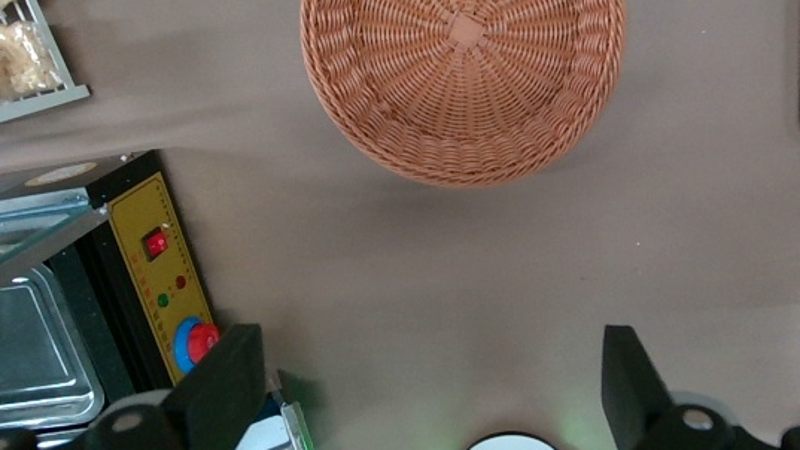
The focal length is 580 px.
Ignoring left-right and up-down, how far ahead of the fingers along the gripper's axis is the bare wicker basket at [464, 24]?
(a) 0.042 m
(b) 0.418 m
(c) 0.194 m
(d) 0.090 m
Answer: (b)
